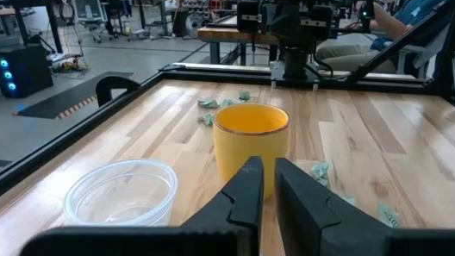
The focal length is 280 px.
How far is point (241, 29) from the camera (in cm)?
58.4
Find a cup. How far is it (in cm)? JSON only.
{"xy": [240, 140], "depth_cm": 27.8}
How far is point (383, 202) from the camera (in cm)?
34.1
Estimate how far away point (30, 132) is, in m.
2.229
